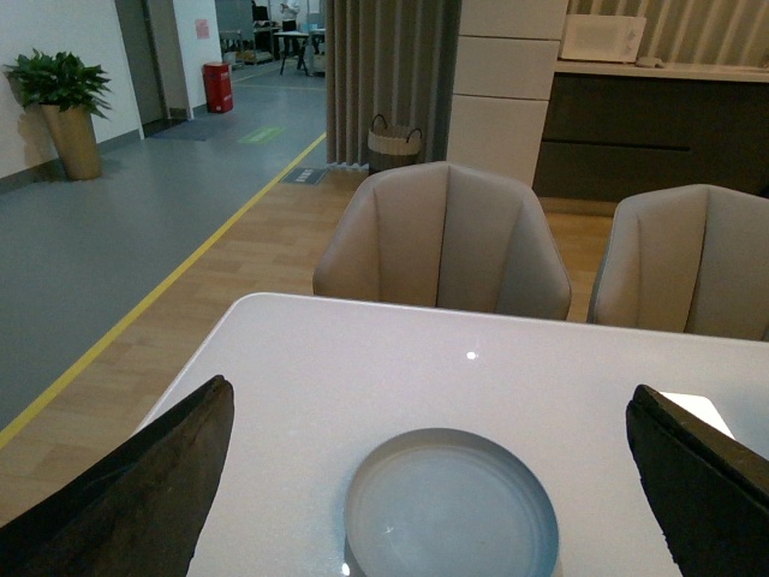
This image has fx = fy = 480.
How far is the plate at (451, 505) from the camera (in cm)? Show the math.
Physical span ≈ 19.3 cm
Opposite edges: (346, 502), (550, 502)
Apparent span = 550 - 346 = 204 px
Distance from the camera = focal length * physical span / apparent span = 480 * 19.3 / 204 = 45.4 cm
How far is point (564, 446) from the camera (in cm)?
54.3
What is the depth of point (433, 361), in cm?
69.4
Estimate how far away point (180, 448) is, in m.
0.078
